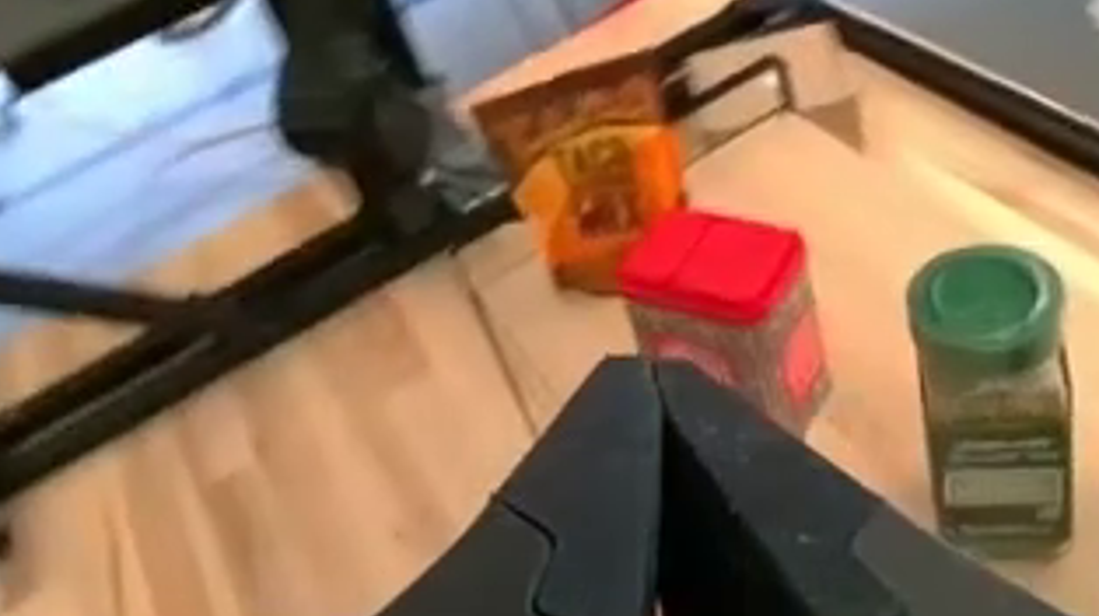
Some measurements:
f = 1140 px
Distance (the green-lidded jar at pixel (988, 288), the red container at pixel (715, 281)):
10.2 centimetres
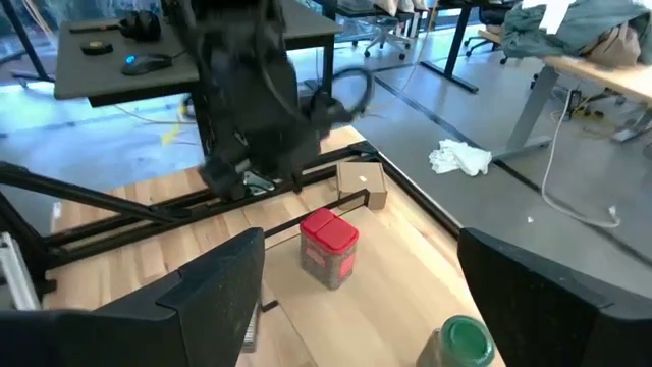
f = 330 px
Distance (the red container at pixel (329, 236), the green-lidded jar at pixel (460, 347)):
17.7 centimetres
